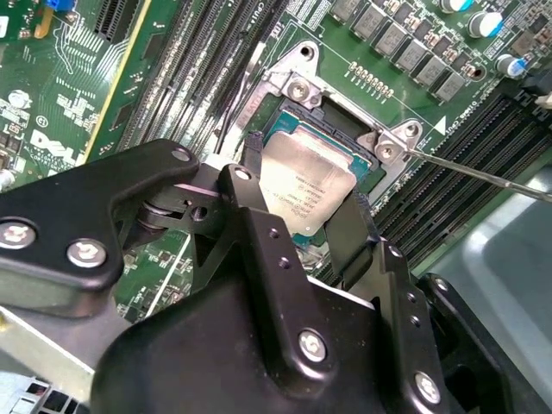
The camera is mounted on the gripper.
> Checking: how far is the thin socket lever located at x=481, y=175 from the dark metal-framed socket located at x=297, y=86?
About 2.9 in.
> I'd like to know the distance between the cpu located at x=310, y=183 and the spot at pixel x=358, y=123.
My estimate is 1.3 in.
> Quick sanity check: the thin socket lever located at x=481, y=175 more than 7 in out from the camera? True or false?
False
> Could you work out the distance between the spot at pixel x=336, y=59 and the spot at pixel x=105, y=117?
Just about 3.5 in.
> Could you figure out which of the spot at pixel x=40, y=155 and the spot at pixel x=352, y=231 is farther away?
I'd go with the spot at pixel x=40, y=155.
